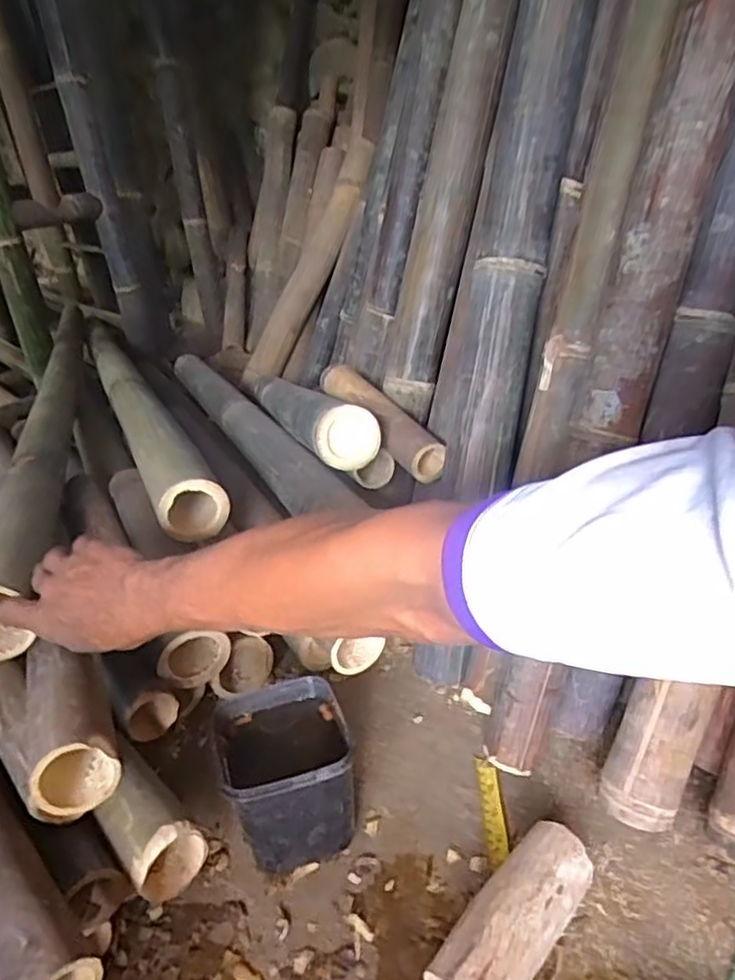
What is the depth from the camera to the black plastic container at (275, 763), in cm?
58.8
